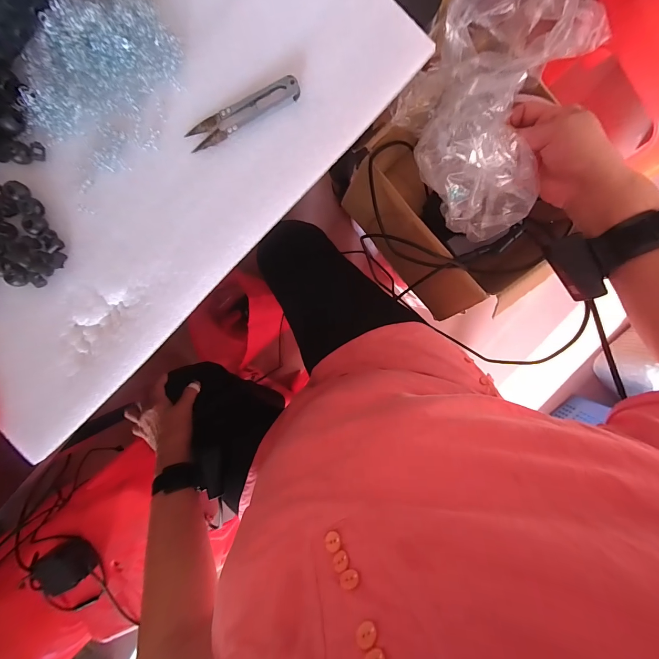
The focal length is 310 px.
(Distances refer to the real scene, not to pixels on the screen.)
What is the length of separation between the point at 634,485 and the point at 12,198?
0.505 metres

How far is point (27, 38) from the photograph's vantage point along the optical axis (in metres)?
0.269

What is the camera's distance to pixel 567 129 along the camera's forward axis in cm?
30.4

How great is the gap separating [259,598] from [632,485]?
0.803ft

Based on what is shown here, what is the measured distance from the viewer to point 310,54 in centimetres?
25.9

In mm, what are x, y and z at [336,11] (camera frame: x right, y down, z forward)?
(6, -256, 250)

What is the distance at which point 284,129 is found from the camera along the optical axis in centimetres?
26.2

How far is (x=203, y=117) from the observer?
26.7cm

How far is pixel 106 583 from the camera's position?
2.041 feet

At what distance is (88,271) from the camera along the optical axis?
290 millimetres

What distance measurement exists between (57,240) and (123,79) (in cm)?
15.3

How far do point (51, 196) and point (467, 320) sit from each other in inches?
39.58

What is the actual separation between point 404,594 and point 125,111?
415 millimetres

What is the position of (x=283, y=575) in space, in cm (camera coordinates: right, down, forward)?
(-3.3, 17.5, 22.1)

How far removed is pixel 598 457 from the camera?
0.190 meters

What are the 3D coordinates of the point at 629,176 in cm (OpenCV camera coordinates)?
(27.3, -13.9, 28.3)

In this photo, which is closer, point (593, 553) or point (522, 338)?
point (593, 553)

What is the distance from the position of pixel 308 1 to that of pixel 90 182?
239mm

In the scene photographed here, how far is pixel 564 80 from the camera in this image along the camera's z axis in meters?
0.911

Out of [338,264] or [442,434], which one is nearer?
[442,434]

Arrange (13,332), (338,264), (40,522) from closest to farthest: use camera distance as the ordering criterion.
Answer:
(13,332)
(338,264)
(40,522)

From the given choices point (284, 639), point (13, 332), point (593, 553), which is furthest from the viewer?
point (13, 332)

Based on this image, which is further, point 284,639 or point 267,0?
point 267,0
